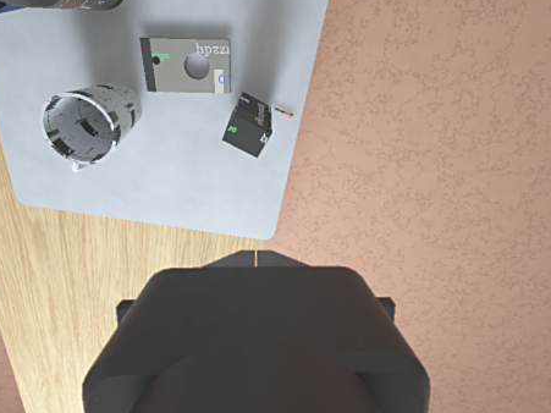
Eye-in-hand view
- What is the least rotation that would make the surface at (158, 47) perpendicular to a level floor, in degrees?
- about 90 deg
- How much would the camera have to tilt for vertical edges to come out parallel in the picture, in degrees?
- about 57 deg
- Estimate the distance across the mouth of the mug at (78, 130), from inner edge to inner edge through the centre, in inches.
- about 3 inches
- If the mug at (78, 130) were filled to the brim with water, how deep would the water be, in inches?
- about 4 inches
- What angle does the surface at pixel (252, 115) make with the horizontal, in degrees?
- about 89 deg
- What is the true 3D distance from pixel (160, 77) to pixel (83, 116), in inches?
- about 5 inches
